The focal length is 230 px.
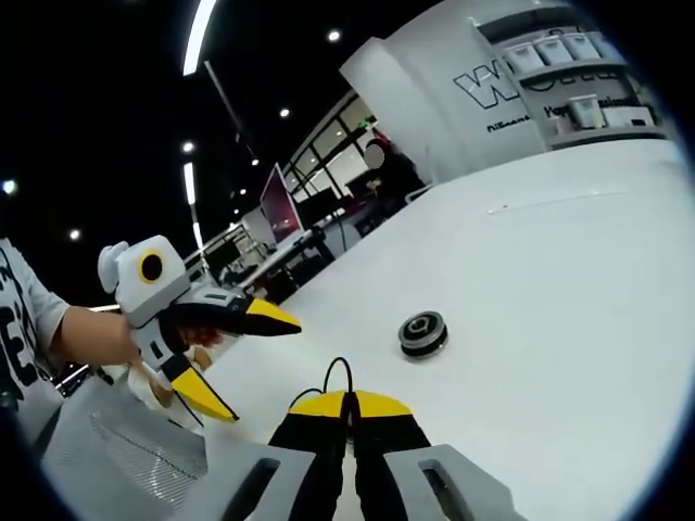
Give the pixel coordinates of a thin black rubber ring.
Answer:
[337, 375]

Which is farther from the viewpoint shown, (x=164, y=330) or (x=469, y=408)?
(x=164, y=330)

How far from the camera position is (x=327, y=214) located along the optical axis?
269.5 centimetres

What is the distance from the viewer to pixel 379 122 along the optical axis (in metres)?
2.22

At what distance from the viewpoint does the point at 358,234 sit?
219.5 centimetres

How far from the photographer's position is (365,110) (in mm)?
2904

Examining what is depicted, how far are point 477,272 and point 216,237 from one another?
4990 millimetres

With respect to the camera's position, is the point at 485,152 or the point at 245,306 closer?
the point at 245,306

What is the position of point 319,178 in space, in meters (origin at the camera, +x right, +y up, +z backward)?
(-0.606, 1.971, -4.323)

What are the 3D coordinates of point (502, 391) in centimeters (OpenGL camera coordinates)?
(9.6, -7.2, -10.8)

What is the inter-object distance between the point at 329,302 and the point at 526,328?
325mm

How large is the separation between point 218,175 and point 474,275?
161.40 inches

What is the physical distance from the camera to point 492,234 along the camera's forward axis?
29.2 cm

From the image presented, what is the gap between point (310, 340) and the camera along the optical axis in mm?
318

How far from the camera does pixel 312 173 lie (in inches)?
171.90

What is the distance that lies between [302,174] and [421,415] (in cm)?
508.1

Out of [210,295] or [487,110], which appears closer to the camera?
[210,295]

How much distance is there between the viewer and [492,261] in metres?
0.24
